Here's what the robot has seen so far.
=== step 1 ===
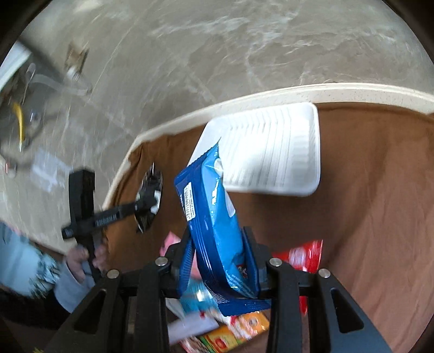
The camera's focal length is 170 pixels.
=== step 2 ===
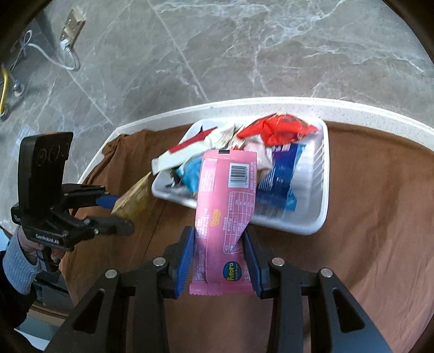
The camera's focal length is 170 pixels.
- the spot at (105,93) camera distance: 15.2 inches
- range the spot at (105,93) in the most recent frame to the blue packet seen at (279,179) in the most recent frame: 22.4 inches
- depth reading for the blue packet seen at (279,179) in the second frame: 7.8 inches
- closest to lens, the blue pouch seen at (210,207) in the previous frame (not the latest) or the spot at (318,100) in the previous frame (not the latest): the blue pouch seen at (210,207) in the previous frame (not the latest)
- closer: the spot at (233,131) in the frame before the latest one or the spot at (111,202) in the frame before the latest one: the spot at (233,131) in the frame before the latest one
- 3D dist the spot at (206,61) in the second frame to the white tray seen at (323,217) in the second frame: 12.0 inches
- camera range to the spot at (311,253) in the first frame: 5.8 inches
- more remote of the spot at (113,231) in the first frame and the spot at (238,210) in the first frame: the spot at (113,231) in the first frame
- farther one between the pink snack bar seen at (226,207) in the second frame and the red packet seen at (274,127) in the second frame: the red packet
